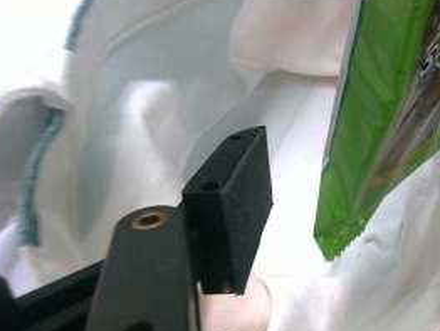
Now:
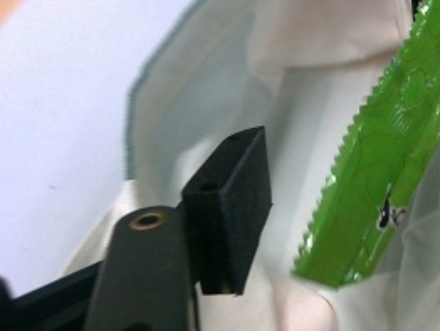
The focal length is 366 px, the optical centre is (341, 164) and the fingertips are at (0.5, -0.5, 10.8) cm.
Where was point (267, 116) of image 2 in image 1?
[236, 108]
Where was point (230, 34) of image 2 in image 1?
out of view
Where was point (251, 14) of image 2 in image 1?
out of view
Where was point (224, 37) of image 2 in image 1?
out of view
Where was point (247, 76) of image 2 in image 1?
[225, 60]
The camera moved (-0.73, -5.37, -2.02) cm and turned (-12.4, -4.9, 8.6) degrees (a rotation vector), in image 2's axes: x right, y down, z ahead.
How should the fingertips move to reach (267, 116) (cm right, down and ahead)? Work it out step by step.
Match in image 1: (236, 108)
Lens distortion: small
Without the rotation = (236, 108) rotated by (12.4, 4.9, -8.6) degrees = (251, 40)
Shift in y = 40 - 116 = -76 px
Pixels from centre = 40 - 164 = -124 px
Depth = (focal length * move down - pixels from centre * move ahead) / shift = (366 * (-5.37) - (-124) * (-2.02)) / (-76) = (-1965.42 - 250.48) / (-76) = -2215.9 / (-76) = 29.2 cm
Right of the camera = (x - centre x) * depth / focal length = (267 - 341) * 29.2 / 366 = -5.9 cm
Down from the camera = (y - centre y) * depth / focal length = (116 - 164) * 29.2 / 366 = -3.8 cm
From the fingertips = (right, down, depth) - fingertips = (-5.9, -3.8, 29.2) - (0.5, -0.5, 10.8) = (-6.4, -3.3, 18.4) cm
Between the fingers? no
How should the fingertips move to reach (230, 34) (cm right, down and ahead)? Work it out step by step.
Match in image 1: out of view, so can't triangulate
Depth by eye: about 21.2 cm
Right of the camera = (x - centre x) * depth / focal length = (230 - 341) * 21.2 / 366 = -6.4 cm
Down from the camera = (y - centre y) * depth / focal length = (34 - 164) * 21.2 / 366 = -7.5 cm
From the fingertips = (right, down, depth) - fingertips = (-6.4, -7.5, 21.2) - (0.5, -0.5, 10.8) = (-6.9, -7.0, 10.4) cm
Between the fingers? no
